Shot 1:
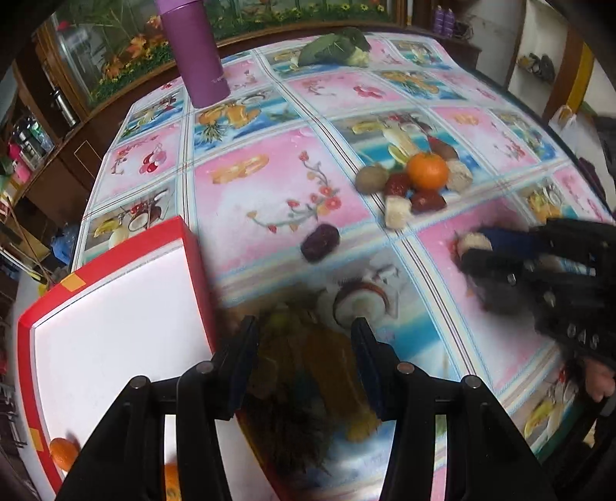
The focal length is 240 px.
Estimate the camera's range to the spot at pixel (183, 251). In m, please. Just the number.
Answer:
0.155
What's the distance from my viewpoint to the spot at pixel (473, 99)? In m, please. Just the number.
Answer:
0.253
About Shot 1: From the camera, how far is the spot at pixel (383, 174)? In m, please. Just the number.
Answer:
0.157
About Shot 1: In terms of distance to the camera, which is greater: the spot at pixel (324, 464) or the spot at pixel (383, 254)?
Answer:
spot at pixel (383, 254)
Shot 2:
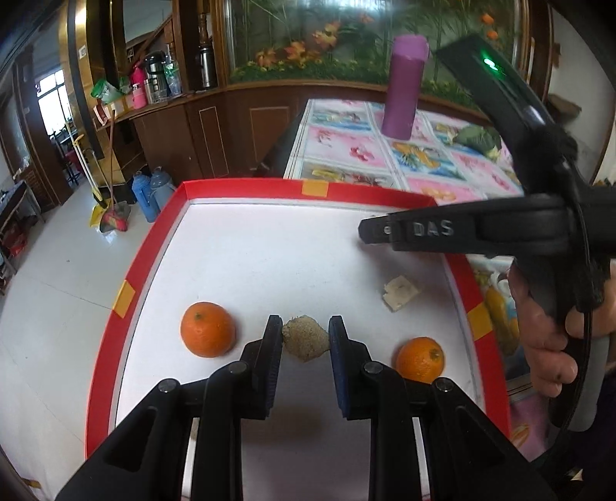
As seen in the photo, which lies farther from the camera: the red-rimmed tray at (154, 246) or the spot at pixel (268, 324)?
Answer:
red-rimmed tray at (154, 246)
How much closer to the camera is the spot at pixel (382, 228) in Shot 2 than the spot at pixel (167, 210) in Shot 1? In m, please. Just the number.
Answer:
0.039
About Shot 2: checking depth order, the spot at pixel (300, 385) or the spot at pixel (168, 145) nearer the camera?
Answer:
spot at pixel (300, 385)
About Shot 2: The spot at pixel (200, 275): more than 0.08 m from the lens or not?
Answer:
Yes
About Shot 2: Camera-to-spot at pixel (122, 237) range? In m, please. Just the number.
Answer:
1.332
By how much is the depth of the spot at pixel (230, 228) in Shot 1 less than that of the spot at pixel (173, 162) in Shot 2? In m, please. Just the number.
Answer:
1.074
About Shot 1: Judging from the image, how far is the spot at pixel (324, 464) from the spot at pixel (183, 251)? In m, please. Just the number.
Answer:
0.166
